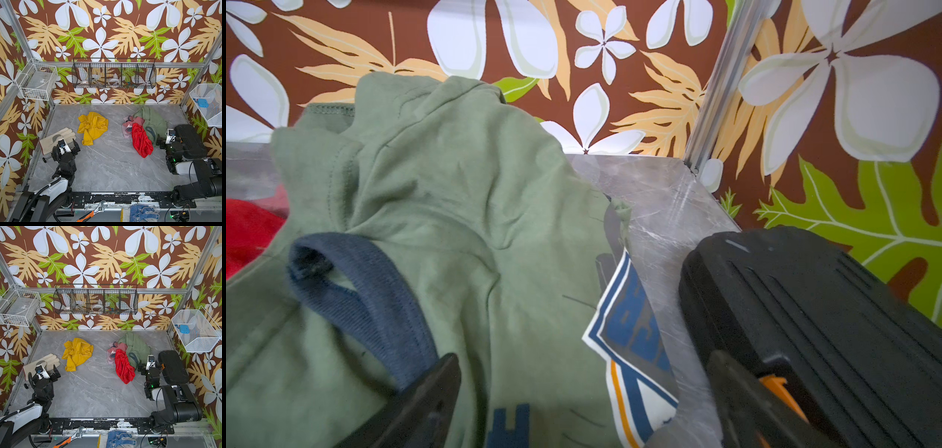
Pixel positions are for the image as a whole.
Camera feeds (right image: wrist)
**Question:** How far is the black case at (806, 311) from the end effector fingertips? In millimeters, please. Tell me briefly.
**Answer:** Looks like 163 millimetres.

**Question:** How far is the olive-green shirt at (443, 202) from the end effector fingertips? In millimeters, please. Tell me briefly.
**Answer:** Looks like 107 millimetres.

